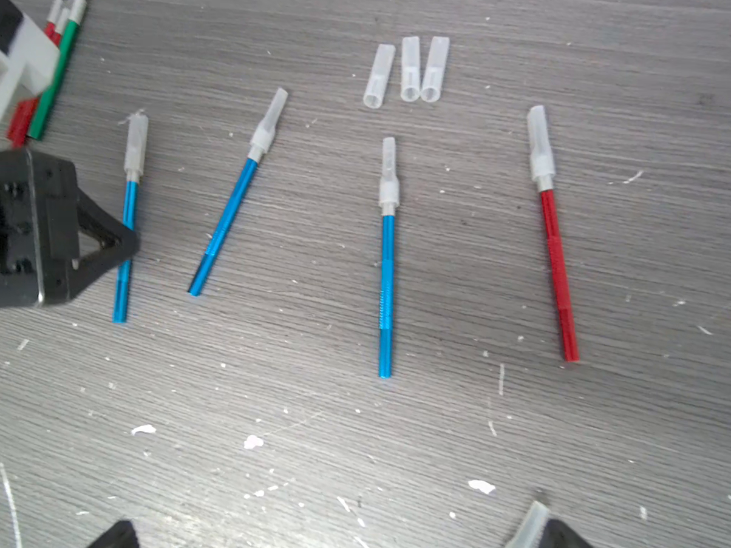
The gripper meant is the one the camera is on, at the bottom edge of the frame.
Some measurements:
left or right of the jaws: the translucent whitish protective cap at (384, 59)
Right
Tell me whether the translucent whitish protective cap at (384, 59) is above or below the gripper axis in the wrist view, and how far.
Up: 10 centimetres
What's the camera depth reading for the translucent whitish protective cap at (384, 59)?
Approx. 28 centimetres
